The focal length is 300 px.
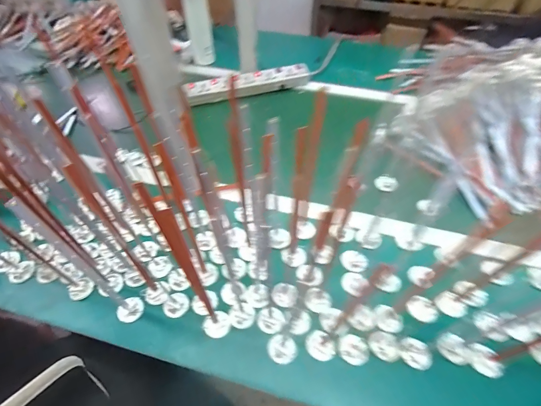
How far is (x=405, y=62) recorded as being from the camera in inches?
34.97

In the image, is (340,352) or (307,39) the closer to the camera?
(340,352)

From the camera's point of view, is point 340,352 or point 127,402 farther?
point 127,402

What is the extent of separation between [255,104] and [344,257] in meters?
0.534

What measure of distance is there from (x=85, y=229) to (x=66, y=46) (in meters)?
0.701

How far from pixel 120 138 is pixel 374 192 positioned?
0.656 metres

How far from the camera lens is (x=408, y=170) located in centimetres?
71.3

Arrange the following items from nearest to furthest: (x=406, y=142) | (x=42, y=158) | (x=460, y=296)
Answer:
(x=42, y=158) < (x=460, y=296) < (x=406, y=142)

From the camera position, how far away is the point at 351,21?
1.689 meters

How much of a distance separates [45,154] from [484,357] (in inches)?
26.50

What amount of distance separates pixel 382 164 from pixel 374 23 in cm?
132.9

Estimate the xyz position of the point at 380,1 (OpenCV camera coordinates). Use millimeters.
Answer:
(589, -1083, 1593)

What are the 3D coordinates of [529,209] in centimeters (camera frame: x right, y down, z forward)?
(47.7, 1.1, 54.6)

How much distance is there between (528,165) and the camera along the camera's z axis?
584 mm

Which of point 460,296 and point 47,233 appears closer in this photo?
point 47,233

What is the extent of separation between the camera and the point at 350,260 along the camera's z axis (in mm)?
520

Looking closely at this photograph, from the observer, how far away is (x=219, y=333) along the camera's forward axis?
0.452 meters

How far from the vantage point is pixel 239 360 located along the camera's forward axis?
1.433 feet

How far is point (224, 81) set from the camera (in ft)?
2.591

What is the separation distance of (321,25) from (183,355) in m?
1.892

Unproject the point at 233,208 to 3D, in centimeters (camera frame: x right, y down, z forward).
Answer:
(-7.6, 1.1, 61.5)

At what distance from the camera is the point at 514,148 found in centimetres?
59.0

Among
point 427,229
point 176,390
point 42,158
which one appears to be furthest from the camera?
point 176,390
